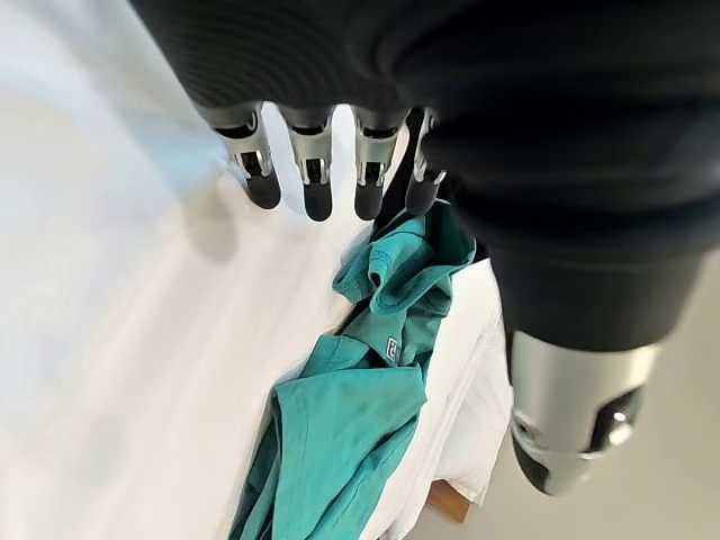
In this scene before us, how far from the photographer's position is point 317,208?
174 mm

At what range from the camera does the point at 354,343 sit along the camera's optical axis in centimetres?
27.7

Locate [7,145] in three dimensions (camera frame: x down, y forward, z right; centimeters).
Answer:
(-4.2, 10.0, -10.4)

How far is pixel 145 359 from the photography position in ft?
0.513

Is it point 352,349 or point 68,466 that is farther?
point 352,349

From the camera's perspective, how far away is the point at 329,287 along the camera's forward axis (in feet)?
0.813

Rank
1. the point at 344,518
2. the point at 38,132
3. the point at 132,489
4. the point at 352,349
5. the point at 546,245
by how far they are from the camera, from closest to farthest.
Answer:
the point at 546,245 → the point at 38,132 → the point at 132,489 → the point at 352,349 → the point at 344,518

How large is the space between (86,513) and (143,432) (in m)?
0.040

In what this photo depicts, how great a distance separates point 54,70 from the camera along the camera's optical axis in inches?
4.03

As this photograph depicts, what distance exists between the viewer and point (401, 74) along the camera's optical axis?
0.057m

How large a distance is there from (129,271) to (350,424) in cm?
22.1

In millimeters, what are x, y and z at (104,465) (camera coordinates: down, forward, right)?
(79, 159, -119)

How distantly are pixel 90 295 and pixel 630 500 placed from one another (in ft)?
4.348

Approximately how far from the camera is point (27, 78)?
0.323 ft

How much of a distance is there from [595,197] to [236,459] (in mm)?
256

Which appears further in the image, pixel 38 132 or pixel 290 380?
pixel 290 380

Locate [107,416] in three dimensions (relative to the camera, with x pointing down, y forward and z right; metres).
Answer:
(0.054, 0.152, -0.112)

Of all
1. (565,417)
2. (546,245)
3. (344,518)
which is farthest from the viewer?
(344,518)

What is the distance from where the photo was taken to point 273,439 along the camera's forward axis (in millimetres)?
254

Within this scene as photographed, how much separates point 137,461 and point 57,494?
0.104ft

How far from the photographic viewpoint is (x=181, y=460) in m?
0.196

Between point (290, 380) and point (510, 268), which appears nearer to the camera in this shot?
point (510, 268)
